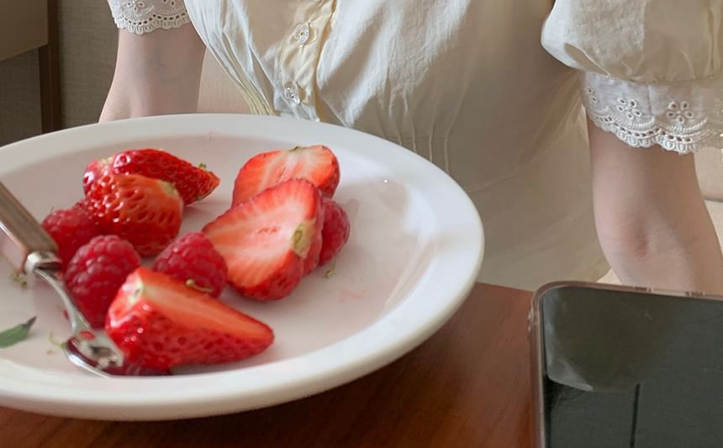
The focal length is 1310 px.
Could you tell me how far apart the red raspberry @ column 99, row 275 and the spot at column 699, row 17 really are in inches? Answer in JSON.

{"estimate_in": 8.1}

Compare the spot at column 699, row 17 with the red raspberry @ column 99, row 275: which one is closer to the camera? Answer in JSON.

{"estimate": "red raspberry @ column 99, row 275"}

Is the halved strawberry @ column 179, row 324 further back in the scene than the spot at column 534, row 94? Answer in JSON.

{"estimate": false}

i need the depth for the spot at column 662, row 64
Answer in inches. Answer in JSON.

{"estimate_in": 16.6}

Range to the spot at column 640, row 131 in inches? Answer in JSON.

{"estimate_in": 17.4}

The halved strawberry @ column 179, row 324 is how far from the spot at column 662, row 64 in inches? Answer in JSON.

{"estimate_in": 7.4}

